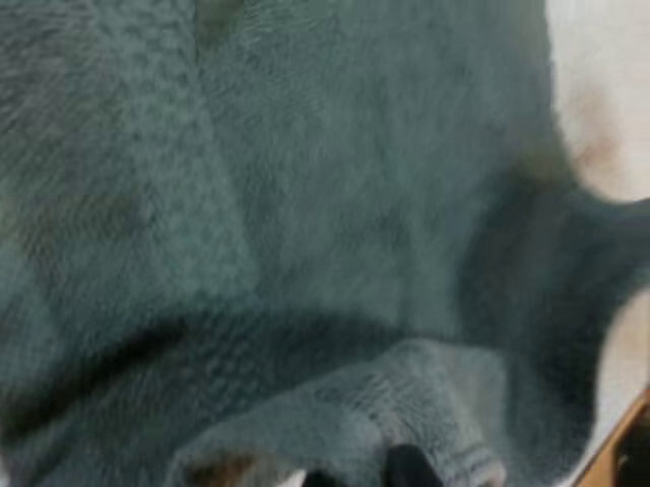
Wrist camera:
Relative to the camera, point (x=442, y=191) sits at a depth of 0.16 metres.
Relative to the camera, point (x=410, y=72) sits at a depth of 0.15 metres.
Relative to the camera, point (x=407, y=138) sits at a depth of 0.15 metres.
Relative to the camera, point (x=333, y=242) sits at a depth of 0.14 metres.
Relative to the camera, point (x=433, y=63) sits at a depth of 0.15 metres.
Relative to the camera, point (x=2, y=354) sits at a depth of 0.09 metres.
